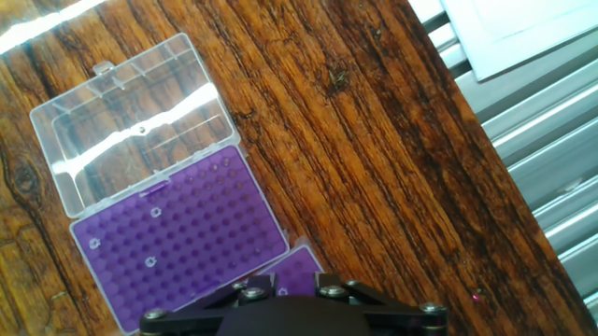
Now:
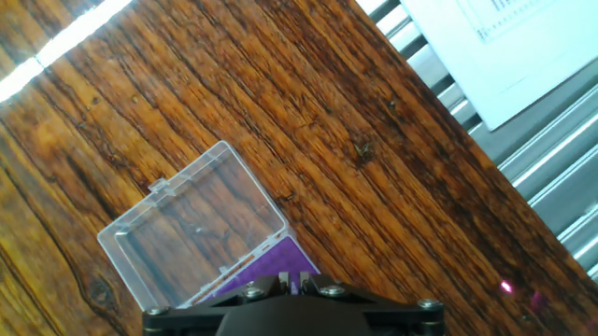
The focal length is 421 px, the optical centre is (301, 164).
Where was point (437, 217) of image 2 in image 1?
[403, 165]
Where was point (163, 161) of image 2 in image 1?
[118, 51]
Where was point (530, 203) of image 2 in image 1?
[507, 167]
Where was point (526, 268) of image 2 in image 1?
[491, 237]
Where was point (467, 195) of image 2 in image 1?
[440, 146]
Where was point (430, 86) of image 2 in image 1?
[422, 21]
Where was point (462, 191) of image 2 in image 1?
[435, 141]
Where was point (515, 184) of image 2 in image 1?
[495, 143]
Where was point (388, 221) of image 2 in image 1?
[350, 160]
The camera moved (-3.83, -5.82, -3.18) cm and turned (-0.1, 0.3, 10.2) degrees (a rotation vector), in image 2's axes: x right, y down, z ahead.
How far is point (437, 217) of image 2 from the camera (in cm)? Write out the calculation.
In image 1: (403, 165)
Lens distortion: small
With the camera's turn undone = (403, 165) rotated by (0.1, -0.3, -10.2) degrees = (399, 146)
Shift in y = 146 − 217 = -71 px
Pixels from centre = 146 − 164 = -18 px
Depth = (focal length × move down − pixels from centre × move ahead) / shift = (421 × (-5.82) − (-18) × (-3.18)) / (-71) = (-2450.22 − 57.24) / (-71) = -2507.46 / (-71) = 35.3 cm
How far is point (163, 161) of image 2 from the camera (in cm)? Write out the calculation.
In image 1: (118, 51)
Lens distortion: small
With the camera's turn undone = (118, 51) rotated by (0.1, -0.3, -10.2) degrees = (98, 84)
Shift in y = 84 − 161 = -77 px
Pixels from centre = 84 − 164 = -80 px
Depth = (focal length × move down − pixels from centre × move ahead) / shift = (421 × (-5.82) − (-80) × (-3.18)) / (-77) = (-2450.22 − 254.4) / (-77) = -2704.62 / (-77) = 35.1 cm
